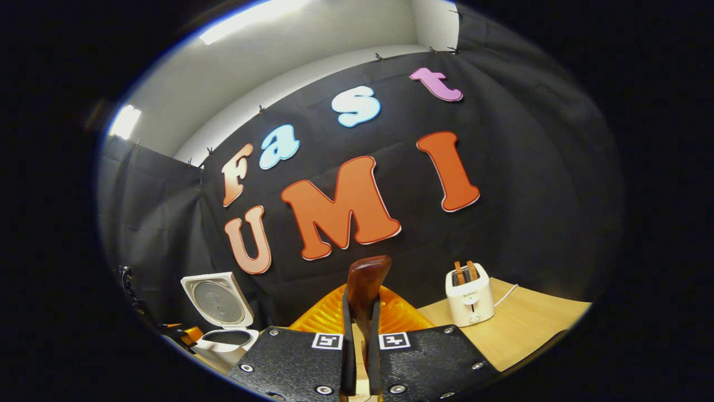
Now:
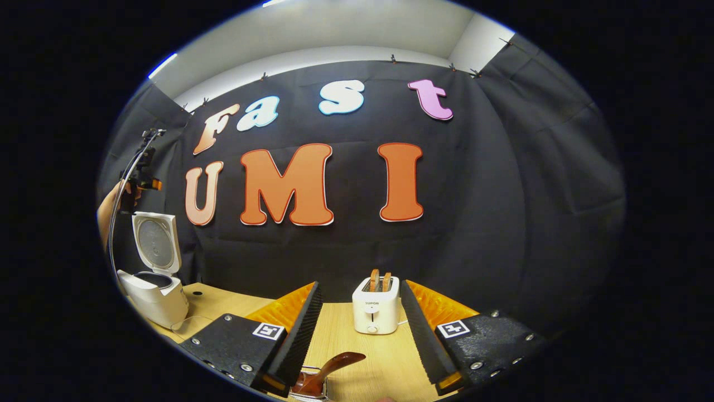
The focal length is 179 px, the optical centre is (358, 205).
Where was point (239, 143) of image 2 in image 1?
[271, 182]
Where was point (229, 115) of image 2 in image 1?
[245, 157]
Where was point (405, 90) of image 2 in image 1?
[410, 82]
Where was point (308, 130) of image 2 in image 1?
[339, 148]
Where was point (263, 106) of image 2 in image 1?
[278, 138]
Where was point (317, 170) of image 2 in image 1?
[367, 183]
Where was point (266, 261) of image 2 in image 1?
hidden
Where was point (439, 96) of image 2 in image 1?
[442, 79]
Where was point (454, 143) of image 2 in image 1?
[476, 121]
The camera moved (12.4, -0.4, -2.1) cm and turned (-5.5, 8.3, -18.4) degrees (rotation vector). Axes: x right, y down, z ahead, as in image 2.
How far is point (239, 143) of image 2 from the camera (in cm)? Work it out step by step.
Match in image 1: (271, 182)
Lens distortion: too large to triangulate
Depth by eye ~ 59.2 cm
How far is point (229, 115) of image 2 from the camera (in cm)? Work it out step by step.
Match in image 1: (245, 157)
Lens distortion: too large to triangulate
Depth by eye ~ 60.6 cm
